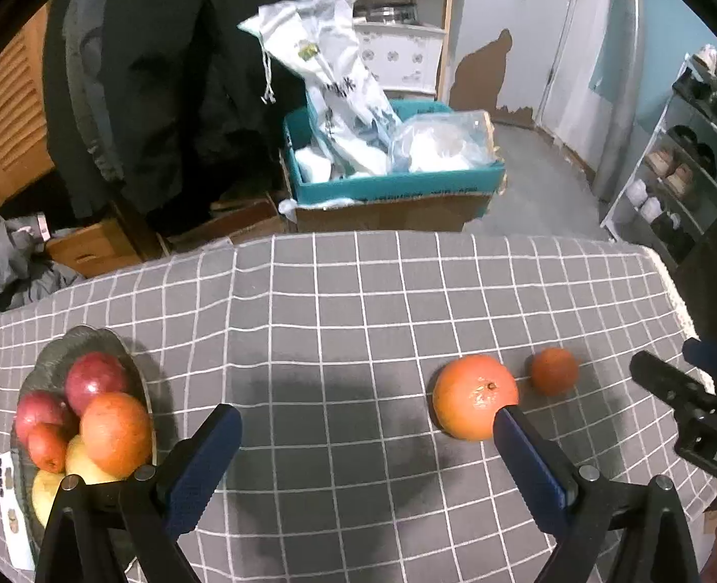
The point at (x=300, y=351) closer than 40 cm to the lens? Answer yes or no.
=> Yes
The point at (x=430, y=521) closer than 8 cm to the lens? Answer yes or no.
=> No
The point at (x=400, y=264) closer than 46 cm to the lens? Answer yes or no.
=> Yes
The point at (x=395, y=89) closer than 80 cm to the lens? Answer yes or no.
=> Yes
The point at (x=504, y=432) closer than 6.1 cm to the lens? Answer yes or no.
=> No
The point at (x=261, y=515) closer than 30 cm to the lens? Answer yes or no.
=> Yes
